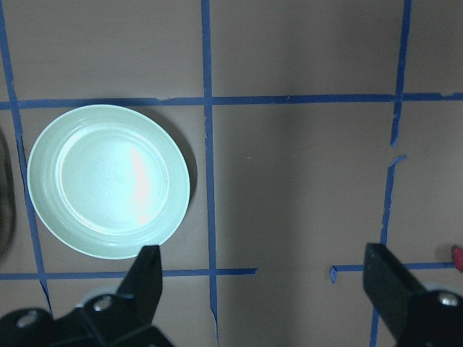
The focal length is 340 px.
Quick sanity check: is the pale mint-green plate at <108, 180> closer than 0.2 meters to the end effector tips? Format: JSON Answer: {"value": false}
